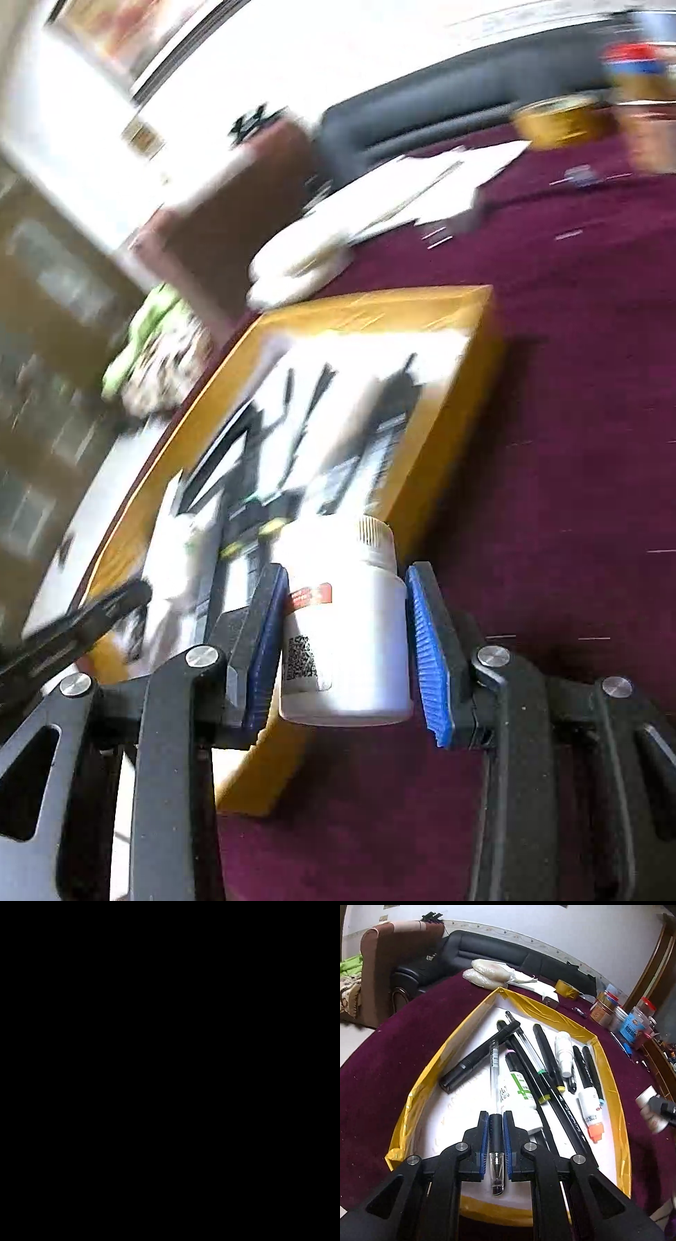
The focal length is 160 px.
Please determine how far apart the spot at (x=434, y=1148) and the spot at (x=547, y=976) are. (in metres) Roughly is fine.
approx. 1.59m
Which sits further from the lens, the spot at (x=597, y=1081) or the spot at (x=579, y=1106)?
the spot at (x=597, y=1081)
Guess how far the spot at (x=547, y=976) is from the lens. (in metres) Roughly is fine.
approx. 1.29m
how far away is the spot at (x=485, y=1040) from the spot at (x=581, y=1051)
(in metres) Roughly is fine.
approx. 0.20m
